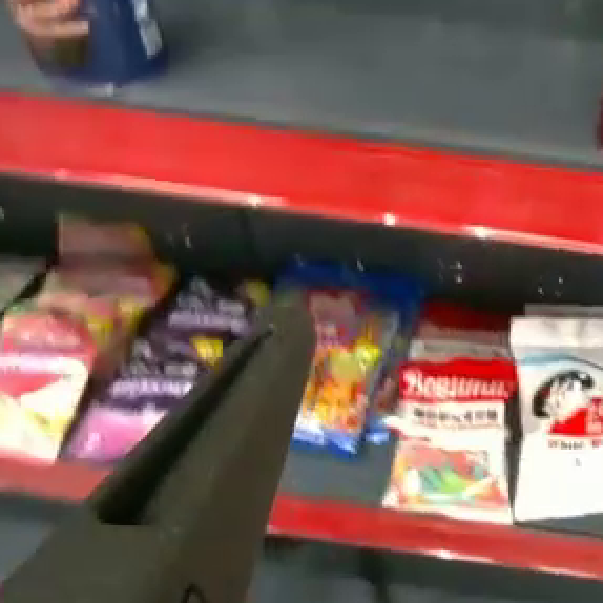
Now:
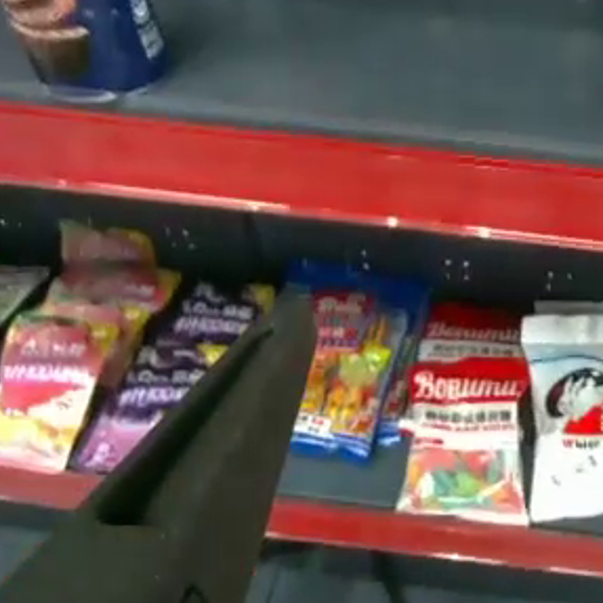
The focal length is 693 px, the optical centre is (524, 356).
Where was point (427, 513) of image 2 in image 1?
[413, 510]
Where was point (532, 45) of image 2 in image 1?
[523, 51]
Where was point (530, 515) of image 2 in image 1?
[514, 514]
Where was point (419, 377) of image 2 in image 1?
[408, 375]
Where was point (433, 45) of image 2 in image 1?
[427, 48]
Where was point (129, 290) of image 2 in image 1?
[125, 283]
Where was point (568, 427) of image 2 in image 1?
[554, 428]
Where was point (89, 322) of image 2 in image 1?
[84, 313]
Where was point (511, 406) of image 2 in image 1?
[498, 406]
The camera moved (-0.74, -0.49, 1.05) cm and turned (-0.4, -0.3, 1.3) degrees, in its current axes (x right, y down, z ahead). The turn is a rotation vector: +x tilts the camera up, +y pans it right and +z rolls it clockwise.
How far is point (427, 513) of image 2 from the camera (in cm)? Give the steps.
Match in image 1: (413, 510)
Lens distortion: small
With the camera's turn undone = (413, 510) rotated by (0.4, 0.3, -1.3) degrees = (420, 507)
Disparity in x = 420 - 427 = -7 px, too small to triangulate
Depth by eye ≈ 67.4 cm
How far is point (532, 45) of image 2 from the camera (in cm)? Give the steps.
Match in image 1: (523, 51)
Lens distortion: small
With the camera's turn undone = (523, 51) rotated by (0.4, 0.3, -1.3) degrees = (520, 45)
Disparity in x = 520 - 532 = -12 px
Pixels from centre = 520 - 524 = -4 px
Depth = (focal length * move right - pixels from centre * move ahead) / disparity = (693 * (-0.74) - (-4) * 1.05) / (-12) = (-512.82 - (-4.2)) / (-12) = -508.62 / (-12) = 42.4 cm
